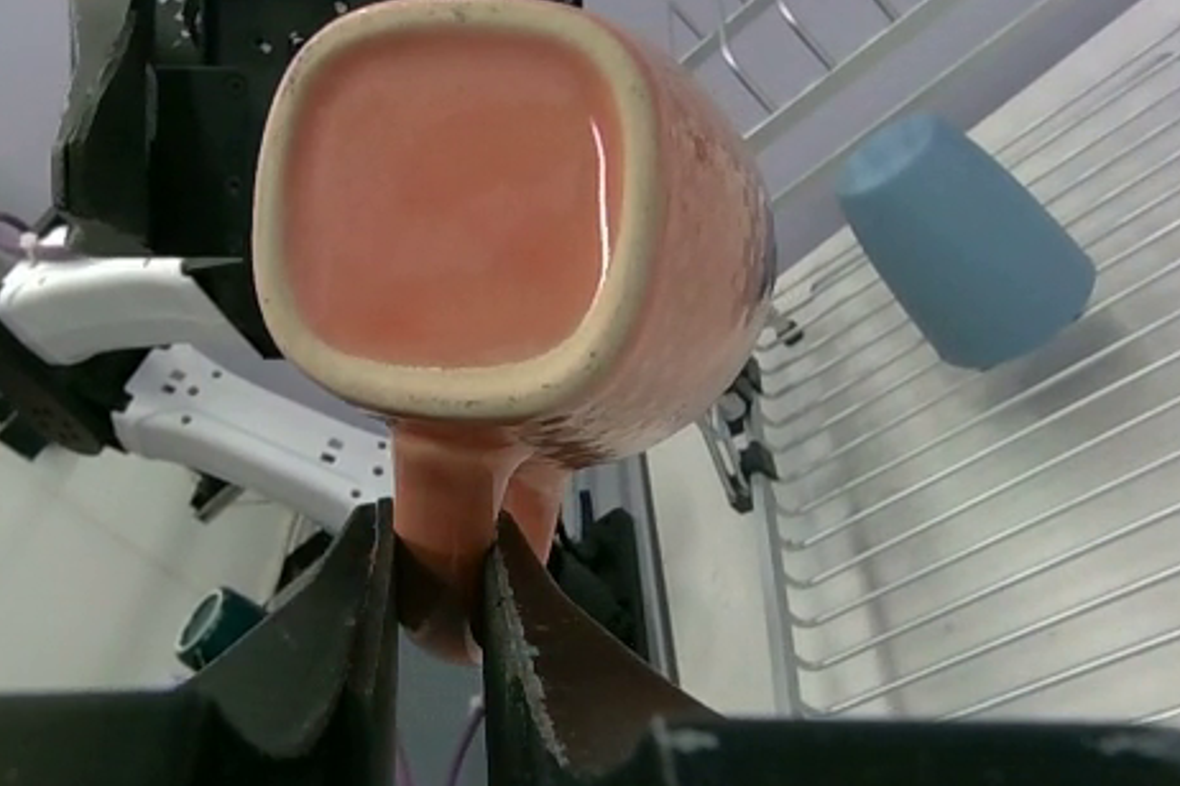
Taking its longest dimension, the blue cup measures about 4.8 in.
The blue cup and the pink mug differ in depth, and the closer of them is the pink mug.
The distance between the lens and the dish rack is 17.7 in.
